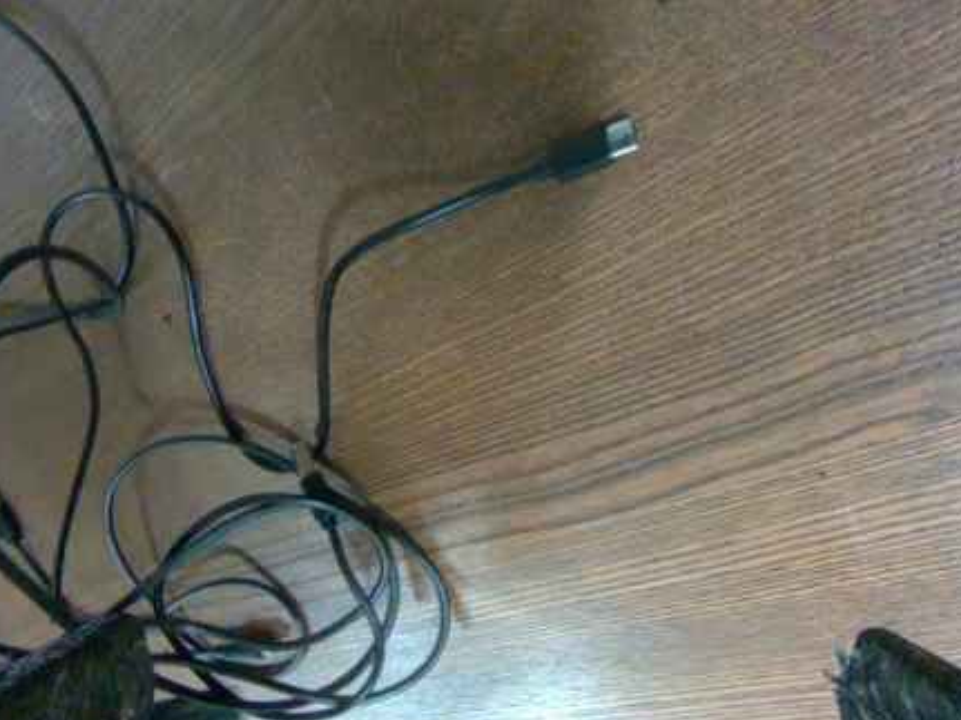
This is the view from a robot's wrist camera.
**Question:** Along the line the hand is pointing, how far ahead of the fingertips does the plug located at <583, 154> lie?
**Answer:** 12.9 cm.

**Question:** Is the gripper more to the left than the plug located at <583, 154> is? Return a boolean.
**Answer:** True

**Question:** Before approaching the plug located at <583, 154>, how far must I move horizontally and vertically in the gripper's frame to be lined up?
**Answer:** Right: 2.0 cm, up: 5.0 cm.

